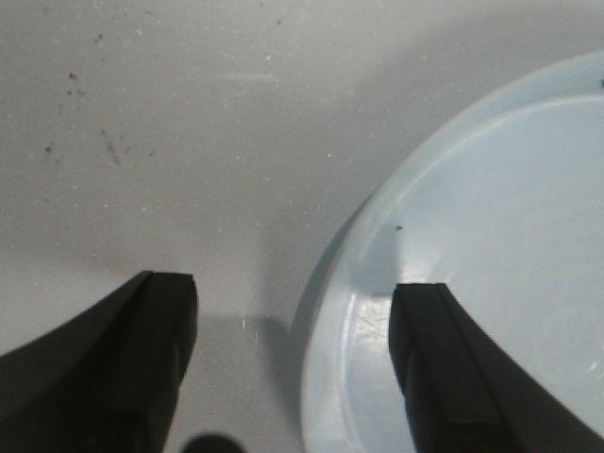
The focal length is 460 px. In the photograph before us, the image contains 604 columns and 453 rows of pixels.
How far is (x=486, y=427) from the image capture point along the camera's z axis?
0.229 ft

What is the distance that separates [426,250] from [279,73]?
6.7 centimetres

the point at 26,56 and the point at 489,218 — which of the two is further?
the point at 489,218

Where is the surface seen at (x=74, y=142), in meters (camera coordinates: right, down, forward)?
(-0.060, -0.016, 0.122)

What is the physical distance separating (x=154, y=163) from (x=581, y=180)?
126 mm

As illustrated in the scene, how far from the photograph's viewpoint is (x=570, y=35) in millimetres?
133

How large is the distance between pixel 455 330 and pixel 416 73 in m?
0.072

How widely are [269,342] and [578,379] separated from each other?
0.103 meters

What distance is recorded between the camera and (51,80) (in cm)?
11.9

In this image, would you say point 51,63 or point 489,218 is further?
point 489,218

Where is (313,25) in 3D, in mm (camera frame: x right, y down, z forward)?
(3, -48, 124)

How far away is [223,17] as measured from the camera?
0.121 meters

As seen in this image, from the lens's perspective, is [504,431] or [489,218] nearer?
[504,431]

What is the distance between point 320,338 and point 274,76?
0.076 metres

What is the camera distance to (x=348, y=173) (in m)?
0.133

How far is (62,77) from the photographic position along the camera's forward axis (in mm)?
119

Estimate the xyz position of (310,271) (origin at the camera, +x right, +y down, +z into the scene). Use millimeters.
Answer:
(2, 20, 137)

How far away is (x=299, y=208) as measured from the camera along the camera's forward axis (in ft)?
0.436

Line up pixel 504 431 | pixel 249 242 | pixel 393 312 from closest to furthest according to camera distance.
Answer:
pixel 504 431 < pixel 393 312 < pixel 249 242

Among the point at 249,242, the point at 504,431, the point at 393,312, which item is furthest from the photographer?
the point at 249,242

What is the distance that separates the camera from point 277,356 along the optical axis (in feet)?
0.464

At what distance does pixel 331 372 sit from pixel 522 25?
115 millimetres

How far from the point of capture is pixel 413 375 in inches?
3.56
